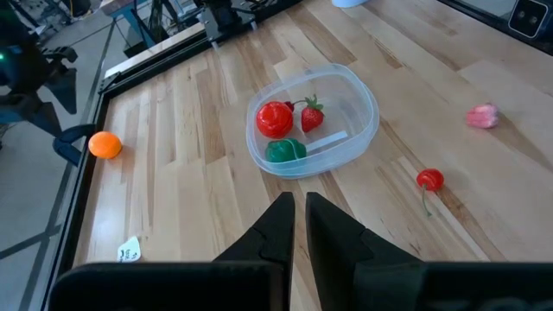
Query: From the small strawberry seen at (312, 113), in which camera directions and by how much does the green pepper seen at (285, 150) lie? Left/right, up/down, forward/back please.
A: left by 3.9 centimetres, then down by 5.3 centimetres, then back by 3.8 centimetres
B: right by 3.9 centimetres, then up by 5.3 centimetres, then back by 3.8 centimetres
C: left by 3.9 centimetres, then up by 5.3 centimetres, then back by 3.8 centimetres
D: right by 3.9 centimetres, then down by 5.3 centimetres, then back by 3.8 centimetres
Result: A
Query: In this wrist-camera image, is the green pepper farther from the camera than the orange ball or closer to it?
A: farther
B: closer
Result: B
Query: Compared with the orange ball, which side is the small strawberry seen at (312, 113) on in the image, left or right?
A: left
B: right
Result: B
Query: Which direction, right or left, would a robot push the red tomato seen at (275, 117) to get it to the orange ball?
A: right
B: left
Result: B
